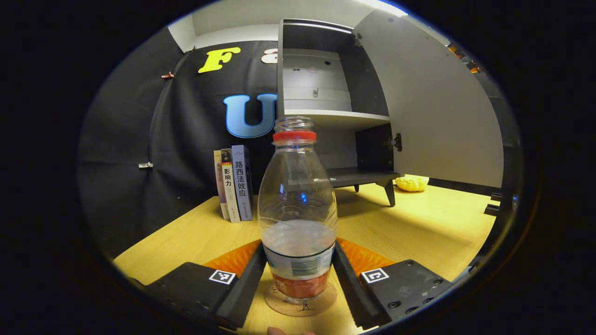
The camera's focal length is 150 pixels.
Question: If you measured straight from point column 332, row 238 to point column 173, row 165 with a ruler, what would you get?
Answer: about 963 mm

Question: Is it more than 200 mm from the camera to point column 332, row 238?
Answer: no

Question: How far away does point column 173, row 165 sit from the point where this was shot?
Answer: about 673 mm

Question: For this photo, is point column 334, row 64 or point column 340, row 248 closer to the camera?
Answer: point column 340, row 248

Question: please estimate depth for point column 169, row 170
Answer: about 665 mm

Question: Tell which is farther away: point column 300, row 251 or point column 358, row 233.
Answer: point column 358, row 233

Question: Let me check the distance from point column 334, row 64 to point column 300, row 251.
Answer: about 971 mm

